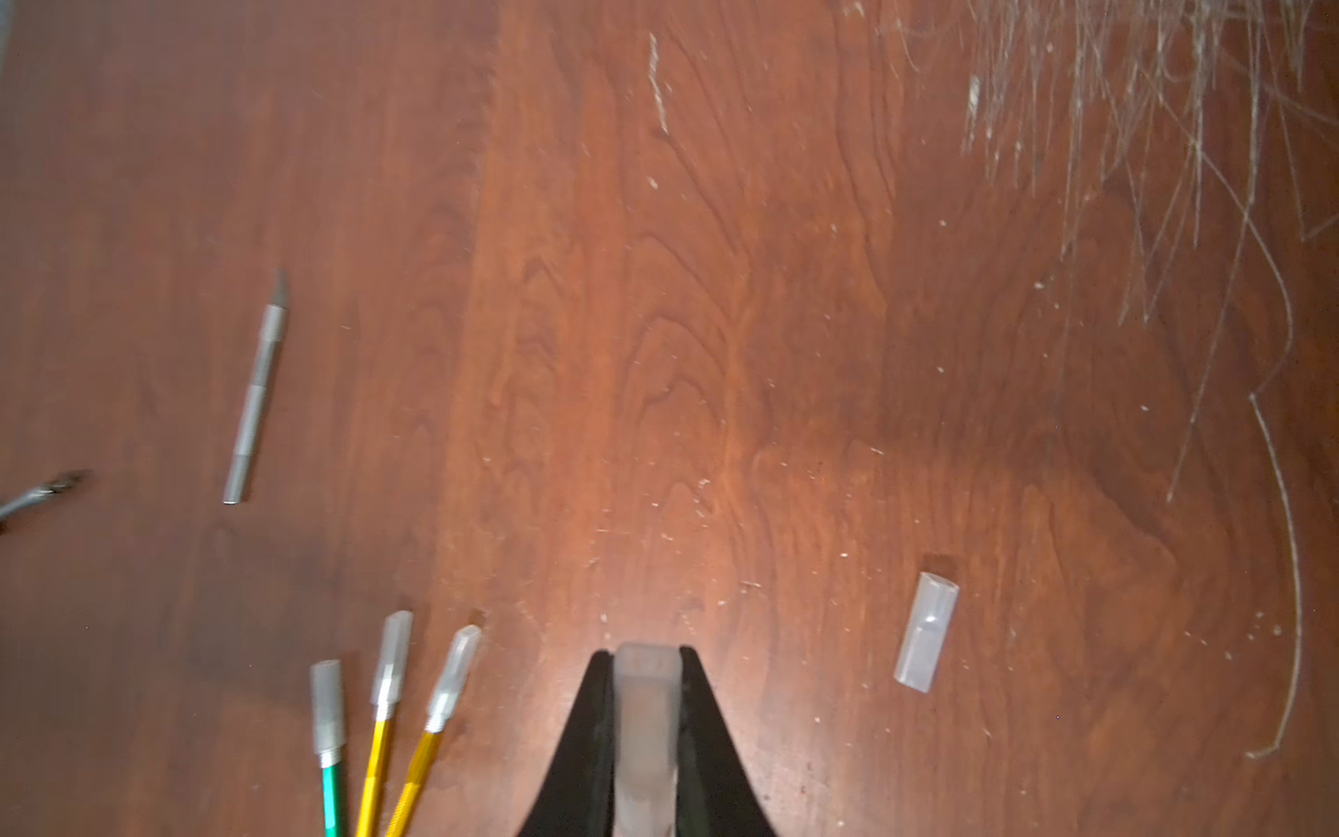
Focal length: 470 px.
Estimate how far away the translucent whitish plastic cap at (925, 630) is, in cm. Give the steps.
Actual size: about 4.3 cm
Edges: (910, 686), (941, 577)
Size in pixels = sqrt((941 - 910)^2 + (686 - 577)^2) = 113 px
Distance from the camera = focal length * actual size / size in pixels = 470 * 4.3 / 113 = 17.9 cm
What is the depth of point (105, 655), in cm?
30.3
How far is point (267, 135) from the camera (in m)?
0.312
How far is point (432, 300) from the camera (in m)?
0.265
